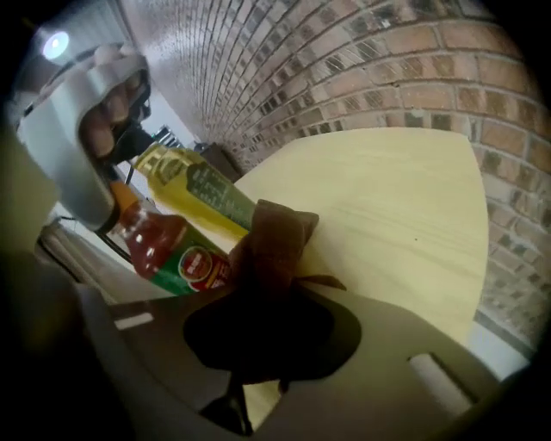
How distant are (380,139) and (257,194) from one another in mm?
315

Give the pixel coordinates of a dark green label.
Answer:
(194, 189)

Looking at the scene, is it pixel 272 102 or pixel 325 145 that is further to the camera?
pixel 272 102

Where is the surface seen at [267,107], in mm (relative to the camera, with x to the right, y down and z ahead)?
(-43, -527, 527)

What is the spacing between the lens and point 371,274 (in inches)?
3.52

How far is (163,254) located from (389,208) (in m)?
0.21

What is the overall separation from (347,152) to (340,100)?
207mm

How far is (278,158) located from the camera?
1.468 feet

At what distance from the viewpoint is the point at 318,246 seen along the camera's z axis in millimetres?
136

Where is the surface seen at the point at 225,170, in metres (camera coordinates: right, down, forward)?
(-0.722, -0.636, 1.754)

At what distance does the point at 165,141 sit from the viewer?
343.0 centimetres

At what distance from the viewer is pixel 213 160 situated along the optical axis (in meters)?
1.60

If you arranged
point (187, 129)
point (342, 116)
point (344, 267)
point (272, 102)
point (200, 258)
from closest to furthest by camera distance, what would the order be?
point (200, 258) → point (344, 267) → point (342, 116) → point (272, 102) → point (187, 129)

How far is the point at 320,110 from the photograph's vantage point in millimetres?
359

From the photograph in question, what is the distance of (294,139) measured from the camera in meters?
0.57

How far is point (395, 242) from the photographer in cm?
9.3

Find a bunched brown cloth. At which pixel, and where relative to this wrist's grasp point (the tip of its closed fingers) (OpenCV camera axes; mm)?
(274, 246), offset (6, -28, -8)

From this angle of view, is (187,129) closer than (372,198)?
No
